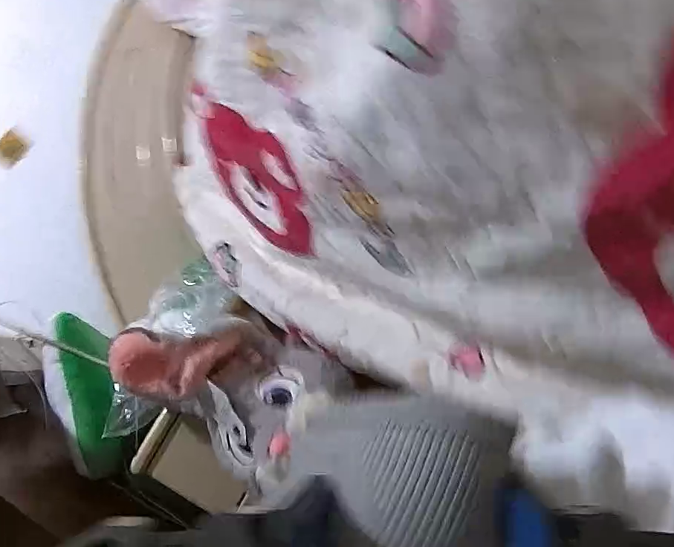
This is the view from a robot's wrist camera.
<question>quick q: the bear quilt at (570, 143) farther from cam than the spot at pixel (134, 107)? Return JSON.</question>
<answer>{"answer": false}</answer>
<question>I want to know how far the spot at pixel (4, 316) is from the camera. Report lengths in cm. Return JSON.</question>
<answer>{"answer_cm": 105.1}</answer>
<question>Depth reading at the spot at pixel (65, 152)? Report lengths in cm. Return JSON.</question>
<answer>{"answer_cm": 112.9}</answer>
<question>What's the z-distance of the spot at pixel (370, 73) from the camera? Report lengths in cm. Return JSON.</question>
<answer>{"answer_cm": 37.4}</answer>
